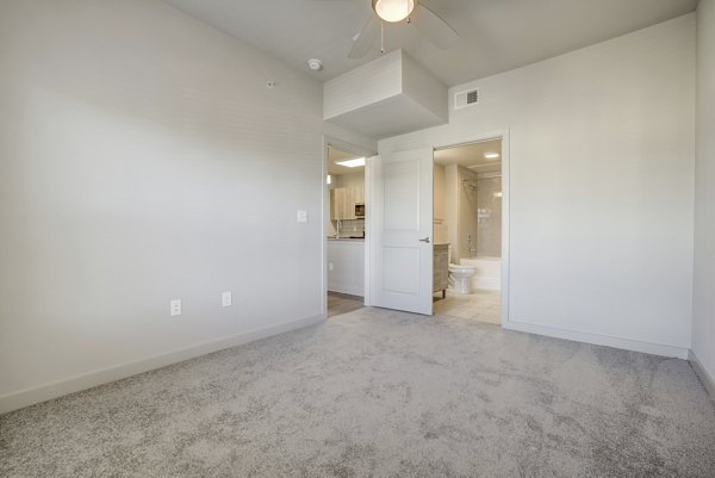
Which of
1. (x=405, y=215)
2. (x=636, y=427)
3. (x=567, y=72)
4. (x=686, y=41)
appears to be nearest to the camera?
(x=636, y=427)

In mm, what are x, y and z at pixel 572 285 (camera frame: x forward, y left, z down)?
(3039, -2046, 442)

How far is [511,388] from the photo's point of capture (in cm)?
209

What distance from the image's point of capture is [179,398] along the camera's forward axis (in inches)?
76.8

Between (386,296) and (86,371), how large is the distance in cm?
310

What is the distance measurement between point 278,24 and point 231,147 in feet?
3.55

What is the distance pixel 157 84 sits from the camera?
7.80 ft

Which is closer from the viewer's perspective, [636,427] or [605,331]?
[636,427]

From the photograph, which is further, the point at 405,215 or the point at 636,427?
the point at 405,215

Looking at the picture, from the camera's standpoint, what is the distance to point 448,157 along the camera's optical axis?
614cm

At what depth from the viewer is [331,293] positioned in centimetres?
543

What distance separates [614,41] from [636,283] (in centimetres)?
213

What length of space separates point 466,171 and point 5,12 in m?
6.77

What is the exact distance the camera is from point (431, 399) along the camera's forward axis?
1943 mm

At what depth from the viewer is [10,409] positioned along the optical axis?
70.8 inches

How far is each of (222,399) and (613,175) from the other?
11.7ft

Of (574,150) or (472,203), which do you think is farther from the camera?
(472,203)

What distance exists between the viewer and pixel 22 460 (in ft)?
4.63

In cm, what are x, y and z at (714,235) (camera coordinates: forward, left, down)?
(201, -224, -2)

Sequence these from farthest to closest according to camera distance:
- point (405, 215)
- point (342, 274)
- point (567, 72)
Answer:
point (342, 274), point (405, 215), point (567, 72)

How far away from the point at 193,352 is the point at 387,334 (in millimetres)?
1764

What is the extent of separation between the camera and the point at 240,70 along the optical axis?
114 inches

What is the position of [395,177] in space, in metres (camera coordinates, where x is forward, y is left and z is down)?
(4.24, -0.50, -0.82)
